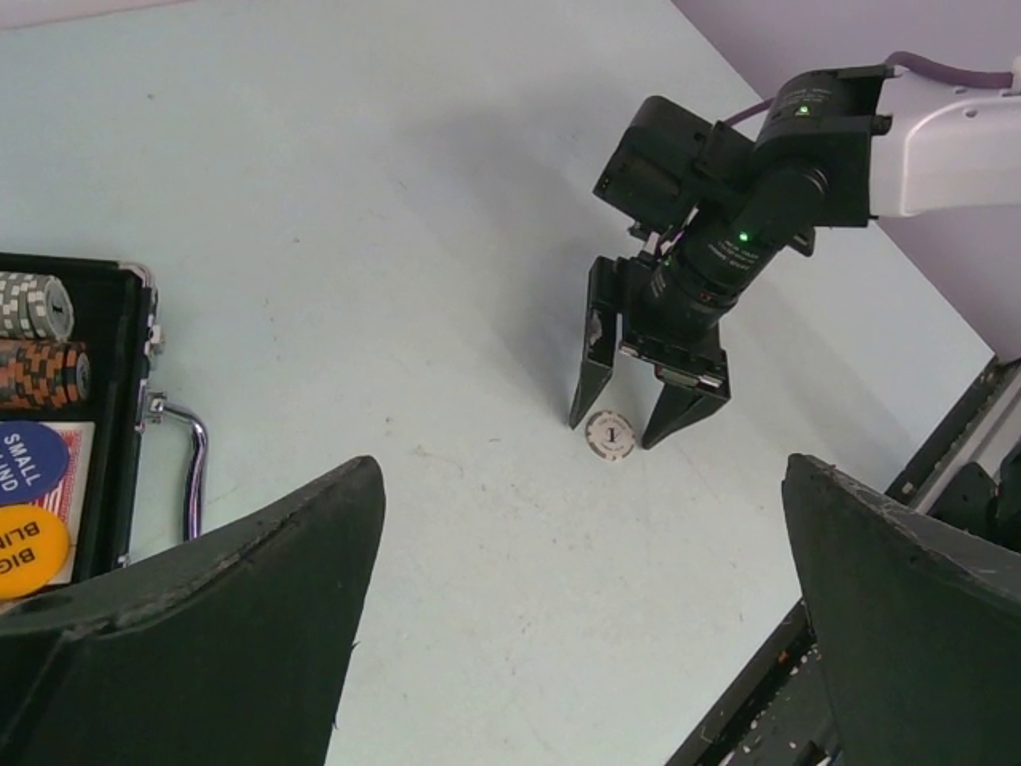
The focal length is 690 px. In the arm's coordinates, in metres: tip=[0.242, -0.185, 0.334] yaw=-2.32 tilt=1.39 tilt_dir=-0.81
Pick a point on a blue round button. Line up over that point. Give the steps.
Blue round button: pixel (15, 455)
Going straight down, the gripper lands at: (399, 653)
Gap right in the image ≈ -0.217 m
Gap up in the image ≈ 0.085 m
Image right, in the arm's axes = (cos(yaw), sin(yaw)) = (cos(-2.32), sin(-2.32)) = (-0.681, -0.732)
Image up, in the arm's axes = (-sin(yaw), cos(yaw)) = (0.732, -0.681)
Move = gap right × image right + gap up × image up = -0.217 × (-0.681, -0.732) + 0.085 × (0.732, -0.681) = (0.210, 0.101) m
Target = tip + move = (0.242, -0.185) + (0.210, 0.101) = (0.452, -0.084) m
Distance to move = √(0.210² + 0.101²) = 0.233 m
Lined up to begin with (within 0.02 m)? 0.233 ≥ 0.02, so no
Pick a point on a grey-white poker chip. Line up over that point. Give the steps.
Grey-white poker chip: pixel (611, 438)
Going straight down, the gripper lands at: (399, 653)
Gap right in the image ≈ 0.142 m
Gap up in the image ≈ 0.166 m
Image right, in the arm's axes = (cos(yaw), sin(yaw)) = (cos(-2.32), sin(-2.32)) = (-0.681, -0.732)
Image up, in the arm's axes = (-sin(yaw), cos(yaw)) = (0.732, -0.681)
Move = gap right × image right + gap up × image up = 0.142 × (-0.681, -0.732) + 0.166 × (0.732, -0.681) = (0.025, -0.217) m
Target = tip + move = (0.242, -0.185) + (0.025, -0.217) = (0.267, -0.402) m
Distance to move = √(0.025² + (-0.217)²) = 0.218 m
Lined up to begin with (within 0.02 m)? 0.218 ≥ 0.02, so no
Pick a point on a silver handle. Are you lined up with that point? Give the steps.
Silver handle: pixel (160, 407)
Going straight down, the gripper lands at: (399, 653)
Gap right in the image ≈ -0.159 m
Gap up in the image ≈ 0.125 m
Image right, in the arm's axes = (cos(yaw), sin(yaw)) = (cos(-2.32), sin(-2.32)) = (-0.681, -0.732)
Image up, in the arm's axes = (-sin(yaw), cos(yaw)) = (0.732, -0.681)
Move = gap right × image right + gap up × image up = -0.159 × (-0.681, -0.732) + 0.125 × (0.732, -0.681) = (0.200, 0.031) m
Target = tip + move = (0.242, -0.185) + (0.200, 0.031) = (0.442, -0.154) m
Distance to move = √(0.200² + 0.031²) = 0.202 m
Lined up (within 0.02 m)? 0.202 ≥ 0.02, so no
